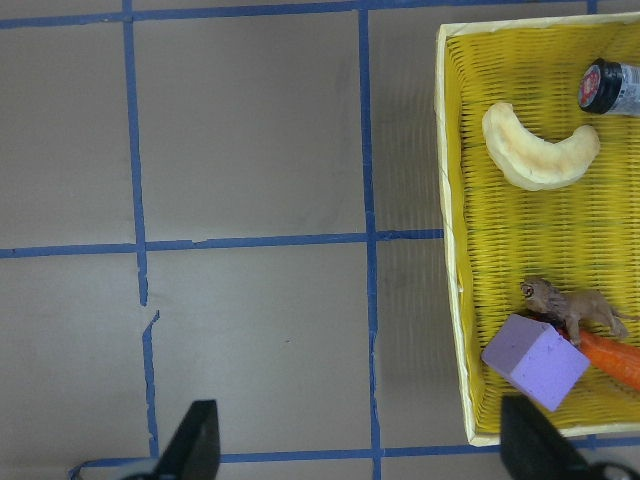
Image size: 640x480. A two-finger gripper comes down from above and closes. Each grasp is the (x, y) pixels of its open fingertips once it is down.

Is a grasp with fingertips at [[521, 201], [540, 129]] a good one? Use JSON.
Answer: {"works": true}

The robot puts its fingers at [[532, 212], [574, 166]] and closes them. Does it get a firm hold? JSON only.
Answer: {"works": false, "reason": "finger_hits_object"}

